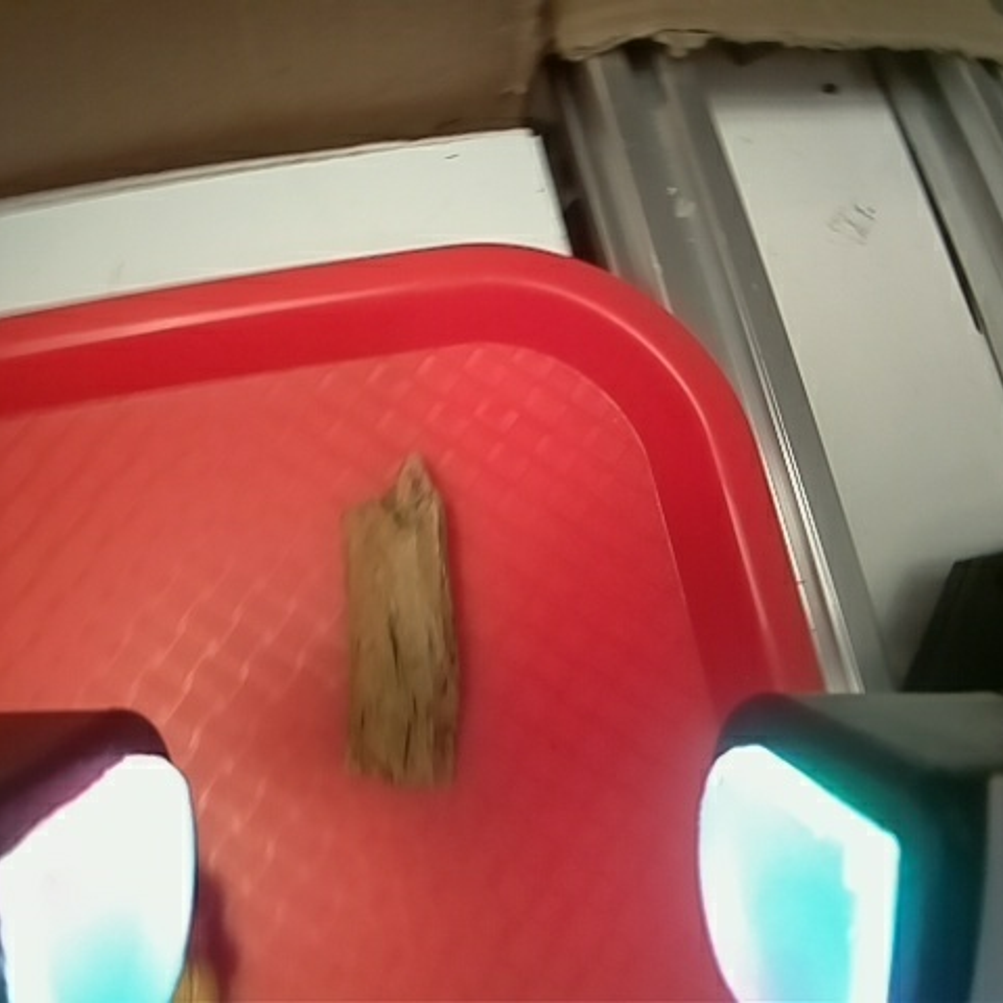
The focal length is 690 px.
Q: Distance between the wood chip at <404, 630> and the tray at <55, 525> please
Give it in metres. Answer in JSON.
A: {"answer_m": 0.079}
Q: How long would the wood chip at <404, 630> be if I held it up to a ruler, in metres? Answer in JSON.
A: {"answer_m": 0.062}
Q: For my lab report, what is the width of the wood chip at <404, 630>, in metres? Answer in JSON.
A: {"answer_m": 0.022}
